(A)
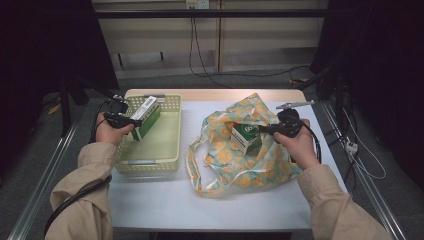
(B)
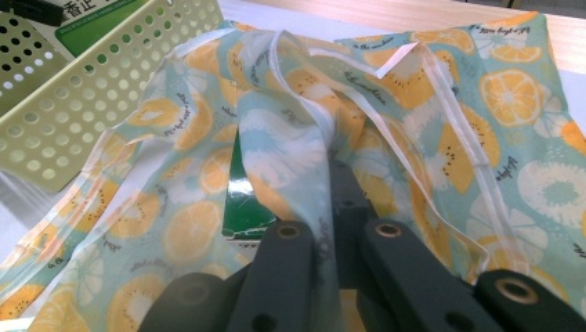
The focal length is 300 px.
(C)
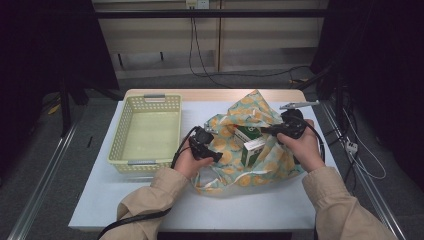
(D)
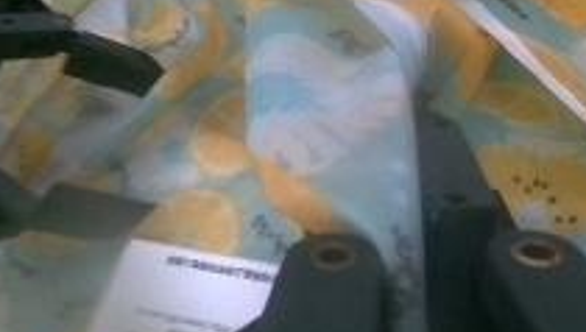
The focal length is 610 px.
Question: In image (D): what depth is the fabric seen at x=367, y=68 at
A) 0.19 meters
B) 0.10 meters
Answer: B

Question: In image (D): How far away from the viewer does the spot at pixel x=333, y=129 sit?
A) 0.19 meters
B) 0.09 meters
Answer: B

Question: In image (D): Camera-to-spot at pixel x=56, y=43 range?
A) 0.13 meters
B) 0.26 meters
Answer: B

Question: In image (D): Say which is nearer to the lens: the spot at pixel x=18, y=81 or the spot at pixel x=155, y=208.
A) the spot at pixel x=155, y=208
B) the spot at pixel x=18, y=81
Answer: A

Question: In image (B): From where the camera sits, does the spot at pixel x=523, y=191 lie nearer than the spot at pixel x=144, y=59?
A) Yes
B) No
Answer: A

